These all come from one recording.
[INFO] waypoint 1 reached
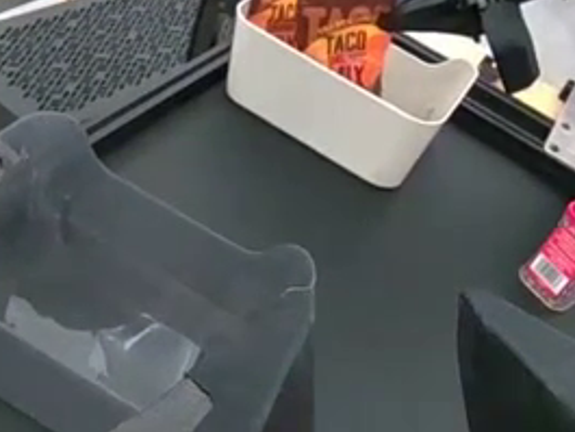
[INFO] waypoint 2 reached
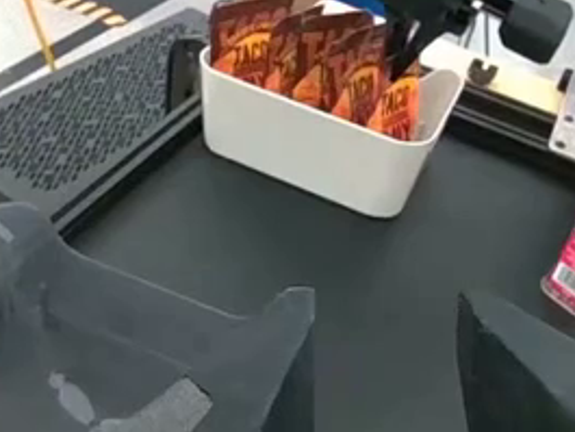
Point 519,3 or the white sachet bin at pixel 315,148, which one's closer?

point 519,3

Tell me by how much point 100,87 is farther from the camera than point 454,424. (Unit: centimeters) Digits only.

70.7

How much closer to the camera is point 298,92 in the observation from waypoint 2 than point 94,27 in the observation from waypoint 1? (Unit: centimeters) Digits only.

57.5

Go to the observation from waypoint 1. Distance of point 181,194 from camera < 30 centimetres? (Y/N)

N.

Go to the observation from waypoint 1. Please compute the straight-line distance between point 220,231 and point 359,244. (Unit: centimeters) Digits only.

11.0

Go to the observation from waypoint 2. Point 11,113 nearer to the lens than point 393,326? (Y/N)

N.

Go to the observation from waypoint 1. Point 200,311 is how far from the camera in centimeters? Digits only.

45.6

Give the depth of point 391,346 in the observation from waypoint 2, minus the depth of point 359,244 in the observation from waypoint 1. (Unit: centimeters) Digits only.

-7.7

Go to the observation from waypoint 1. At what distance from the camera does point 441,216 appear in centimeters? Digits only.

60.0

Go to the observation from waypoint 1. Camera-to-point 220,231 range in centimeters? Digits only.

51.5

